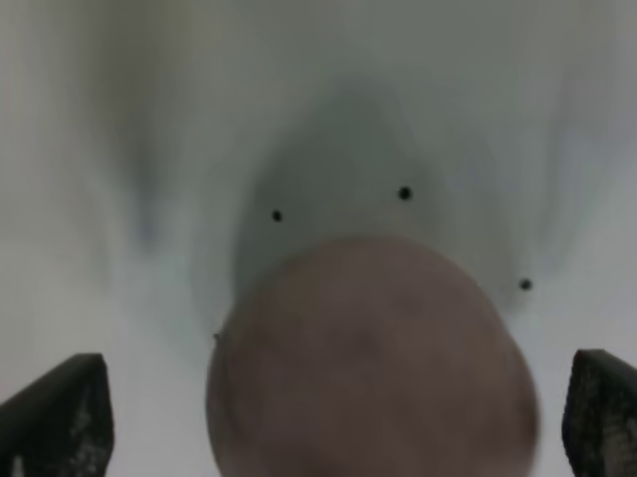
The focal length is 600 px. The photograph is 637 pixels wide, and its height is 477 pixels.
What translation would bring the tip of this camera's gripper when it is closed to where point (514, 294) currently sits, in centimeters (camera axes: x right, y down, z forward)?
(3.8, -1.9, 1.1)

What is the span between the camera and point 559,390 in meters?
0.138

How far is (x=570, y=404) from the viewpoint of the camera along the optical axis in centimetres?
11.9

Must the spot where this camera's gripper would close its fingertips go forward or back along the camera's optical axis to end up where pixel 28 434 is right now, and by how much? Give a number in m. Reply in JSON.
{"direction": "back", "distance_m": 0.032}

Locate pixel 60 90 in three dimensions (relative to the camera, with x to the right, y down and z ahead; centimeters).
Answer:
(-5.2, -3.1, 12.3)

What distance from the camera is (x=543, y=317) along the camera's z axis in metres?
0.132

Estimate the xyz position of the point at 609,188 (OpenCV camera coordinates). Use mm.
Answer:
(60, -11, 123)

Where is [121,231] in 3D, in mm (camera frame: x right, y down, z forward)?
(-43, -3, 132)

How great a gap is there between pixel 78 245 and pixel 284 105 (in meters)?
0.056

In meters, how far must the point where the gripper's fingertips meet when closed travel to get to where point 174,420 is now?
0.049

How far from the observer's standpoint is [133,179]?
12.8cm

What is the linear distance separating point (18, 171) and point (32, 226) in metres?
0.012

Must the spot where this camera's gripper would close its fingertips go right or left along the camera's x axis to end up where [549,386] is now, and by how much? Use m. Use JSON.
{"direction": "right", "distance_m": 0.048}

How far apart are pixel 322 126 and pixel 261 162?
15 mm

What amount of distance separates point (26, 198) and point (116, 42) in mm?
40

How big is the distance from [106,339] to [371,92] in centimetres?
8.2

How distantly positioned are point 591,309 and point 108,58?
0.114 m

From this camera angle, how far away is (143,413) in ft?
0.480

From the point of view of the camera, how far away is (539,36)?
4.51 inches

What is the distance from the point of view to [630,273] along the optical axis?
12.9 cm

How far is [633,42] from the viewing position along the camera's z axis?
114 millimetres

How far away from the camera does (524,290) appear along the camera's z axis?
131 millimetres
